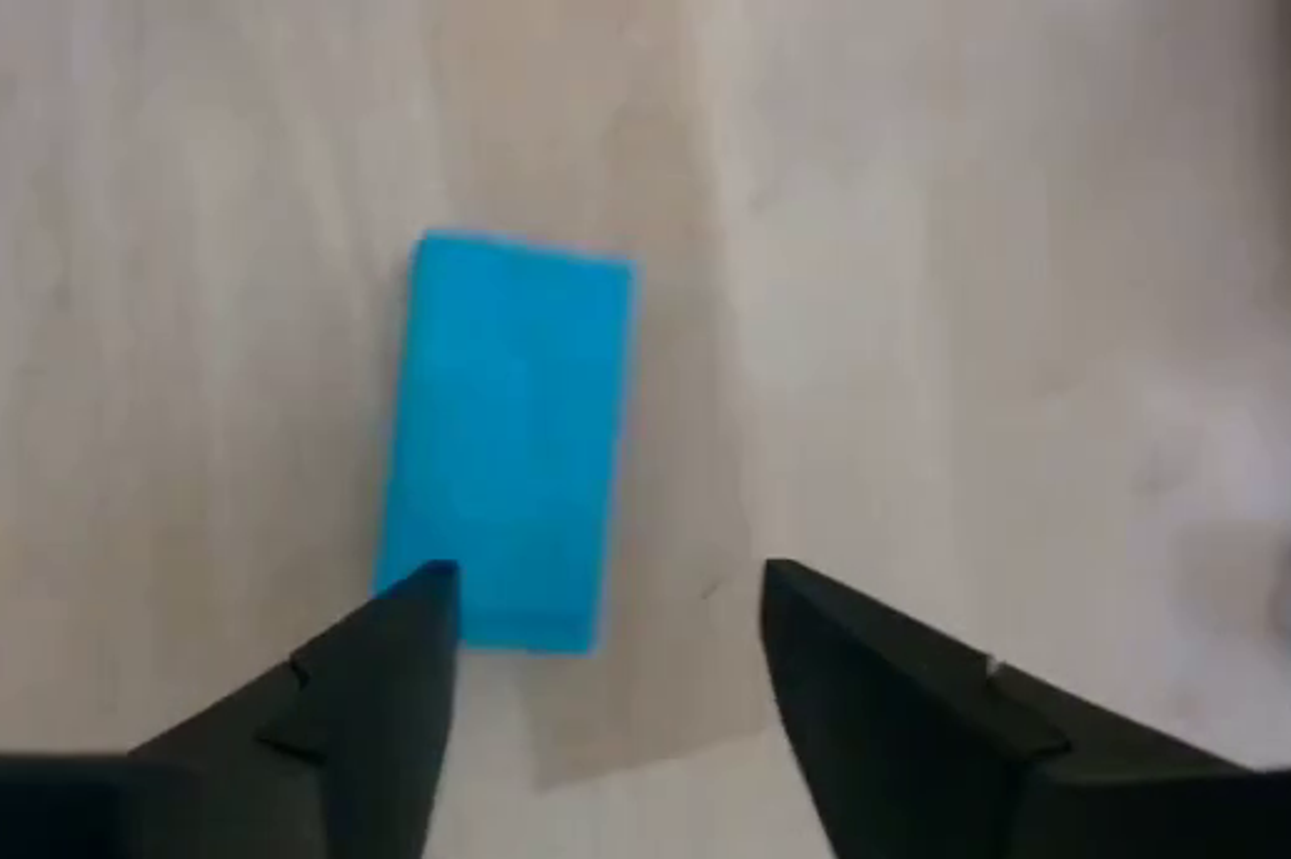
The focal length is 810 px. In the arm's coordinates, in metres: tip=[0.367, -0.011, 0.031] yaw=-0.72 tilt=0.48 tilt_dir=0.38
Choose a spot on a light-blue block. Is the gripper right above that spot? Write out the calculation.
Light-blue block: at (508, 438)
Spot straight below the gripper: (572, 580)
Error right in the picture ≈ -0.011 m
Error up in the picture ≈ 0.022 m
Picture right, in the arm's axes = (cos(yaw), sin(yaw)) = (cos(-0.72), sin(-0.72)) = (0.752, -0.659)
Picture up, in the arm's axes = (-sin(yaw), cos(yaw)) = (0.659, 0.752)
Move = error right × picture right + error up × picture up = -0.011 × (0.752, -0.659) + 0.022 × (0.659, 0.752) = (0.006, 0.024) m
Target = tip + move = (0.367, -0.011) + (0.006, 0.024) = (0.373, 0.013) m
Length of the move = √(0.006² + 0.024²) = 0.025 m
Lined up (within 0.02 m)? 0.025 ≥ 0.02, so no
